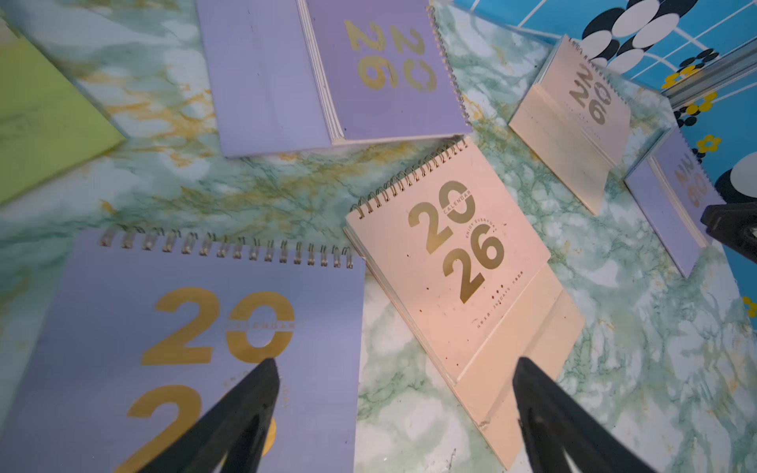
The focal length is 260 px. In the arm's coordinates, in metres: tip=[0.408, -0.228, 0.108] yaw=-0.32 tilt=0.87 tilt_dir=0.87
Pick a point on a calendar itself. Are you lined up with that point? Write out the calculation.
Calendar itself: pixel (174, 309)
Going straight down, the gripper lands at: (336, 347)
Offset right in the picture ≈ -0.090 m
Offset up in the picture ≈ 0.022 m
Picture right, in the arm's axes = (cos(yaw), sin(yaw)) = (cos(-0.32), sin(-0.32)) = (0.949, -0.315)
Picture up, in the arm's axes = (-sin(yaw), cos(yaw)) = (0.315, 0.949)
Move = offset right × picture right + offset up × picture up = -0.090 × (0.949, -0.315) + 0.022 × (0.315, 0.949) = (-0.078, 0.049) m
New position = tip + move = (0.408, -0.228) + (-0.078, 0.049) = (0.330, -0.179) m
Length of the move = √((-0.078)² + 0.049²) = 0.092 m
Lined up (within 0.02 m)? 0.092 ≥ 0.02, so no
